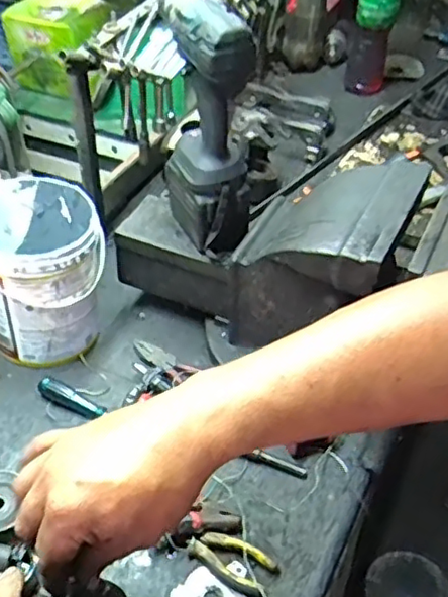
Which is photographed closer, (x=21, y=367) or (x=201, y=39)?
(x=201, y=39)

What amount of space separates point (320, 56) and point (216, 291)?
3.077ft

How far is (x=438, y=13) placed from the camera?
1753mm

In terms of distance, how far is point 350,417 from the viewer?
1.297 feet

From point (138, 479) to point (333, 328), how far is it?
15.0cm

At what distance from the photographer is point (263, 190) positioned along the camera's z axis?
123.1 centimetres

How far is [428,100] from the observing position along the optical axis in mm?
1468

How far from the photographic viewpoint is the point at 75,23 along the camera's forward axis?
1457 mm

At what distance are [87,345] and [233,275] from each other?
0.806 ft

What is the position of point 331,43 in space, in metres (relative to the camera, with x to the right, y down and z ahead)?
(0.250, -0.593, 1.602)

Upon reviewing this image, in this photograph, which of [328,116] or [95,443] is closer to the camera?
[95,443]

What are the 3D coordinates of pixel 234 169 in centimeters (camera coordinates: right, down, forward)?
(1.2, -15.4, 80.0)

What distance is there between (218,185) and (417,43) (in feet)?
3.799

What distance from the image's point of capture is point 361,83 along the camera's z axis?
1.526m

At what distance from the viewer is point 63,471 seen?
0.377 meters

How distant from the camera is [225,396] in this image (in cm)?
39.8

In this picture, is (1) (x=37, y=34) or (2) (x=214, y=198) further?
(1) (x=37, y=34)

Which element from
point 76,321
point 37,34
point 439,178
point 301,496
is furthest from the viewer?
point 37,34

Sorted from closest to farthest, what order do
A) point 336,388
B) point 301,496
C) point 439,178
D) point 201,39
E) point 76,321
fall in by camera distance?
point 336,388 → point 201,39 → point 301,496 → point 76,321 → point 439,178

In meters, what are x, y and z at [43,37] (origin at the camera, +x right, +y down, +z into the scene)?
(-0.406, -0.580, 1.492)

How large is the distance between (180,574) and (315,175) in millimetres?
835

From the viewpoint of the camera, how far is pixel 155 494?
0.365 meters

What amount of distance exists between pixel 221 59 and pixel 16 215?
399mm
